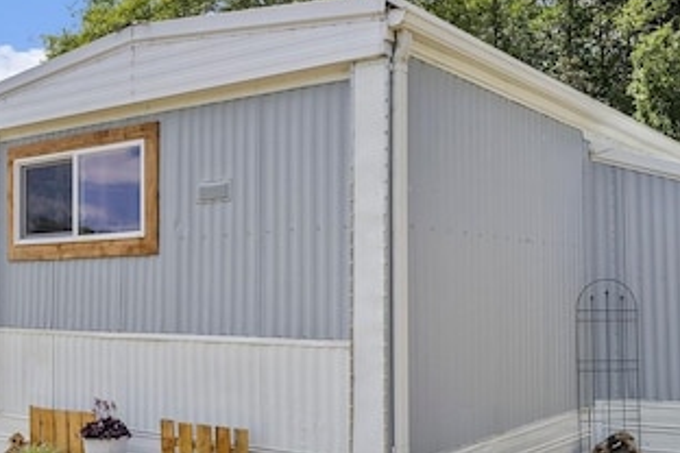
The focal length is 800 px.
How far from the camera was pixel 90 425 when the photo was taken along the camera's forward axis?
5339 millimetres

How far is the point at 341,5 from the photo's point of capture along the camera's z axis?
4.70 meters

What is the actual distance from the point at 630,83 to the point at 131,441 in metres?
16.4

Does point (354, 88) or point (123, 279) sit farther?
point (123, 279)

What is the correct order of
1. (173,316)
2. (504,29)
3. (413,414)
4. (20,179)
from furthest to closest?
(504,29), (20,179), (173,316), (413,414)

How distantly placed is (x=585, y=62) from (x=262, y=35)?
59.7 ft

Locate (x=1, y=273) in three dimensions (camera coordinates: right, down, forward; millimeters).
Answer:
(-2779, 397, 6654)

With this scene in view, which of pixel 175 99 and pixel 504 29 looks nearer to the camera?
pixel 175 99

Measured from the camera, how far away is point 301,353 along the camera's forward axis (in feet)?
15.8

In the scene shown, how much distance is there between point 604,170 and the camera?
23.2 feet

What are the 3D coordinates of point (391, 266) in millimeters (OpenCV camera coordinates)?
(291, 232, 4485)

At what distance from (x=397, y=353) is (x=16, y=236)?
11.9 feet

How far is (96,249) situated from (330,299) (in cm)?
214

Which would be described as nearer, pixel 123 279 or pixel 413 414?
pixel 413 414

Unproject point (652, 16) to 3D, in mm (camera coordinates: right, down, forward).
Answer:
(7679, -5120, 19786)

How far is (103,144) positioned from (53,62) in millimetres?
744

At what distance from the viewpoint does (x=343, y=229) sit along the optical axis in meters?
4.70

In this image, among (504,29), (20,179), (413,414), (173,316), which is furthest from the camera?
(504,29)

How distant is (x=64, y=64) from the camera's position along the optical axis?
241 inches

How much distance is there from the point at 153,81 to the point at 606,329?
4.26 m

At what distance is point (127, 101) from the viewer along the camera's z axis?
5.74m

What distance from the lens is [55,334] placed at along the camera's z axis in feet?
20.2

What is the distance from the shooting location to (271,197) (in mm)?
5059
